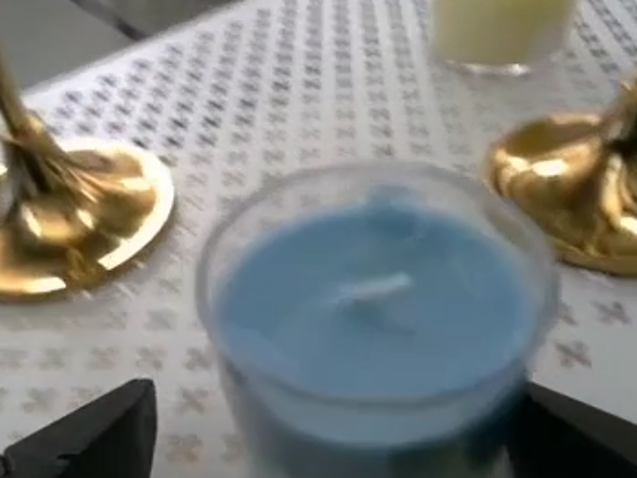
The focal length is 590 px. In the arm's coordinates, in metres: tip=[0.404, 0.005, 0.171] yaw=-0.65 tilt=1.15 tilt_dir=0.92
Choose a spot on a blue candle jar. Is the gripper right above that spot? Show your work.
Blue candle jar: pixel (376, 281)
Going straight down, the gripper lands at: (329, 414)
Gap right in the image ≈ 0.007 m
Gap up in the image ≈ 0.006 m
Image right, in the arm's axes = (cos(yaw), sin(yaw)) = (cos(-0.65), sin(-0.65)) = (0.796, -0.605)
Image up, in the arm's axes = (-sin(yaw), cos(yaw)) = (0.605, 0.796)
Move = gap right × image right + gap up × image up = 0.007 × (0.796, -0.605) + 0.006 × (0.605, 0.796) = (0.009, 0.001) m
New position = tip + move = (0.404, 0.005) + (0.009, 0.001) = (0.413, 0.006) m
Length of the move = √(0.009² + 0.001²) = 0.009 m
Lined up (within 0.02 m)? 0.009 < 0.02, so yes
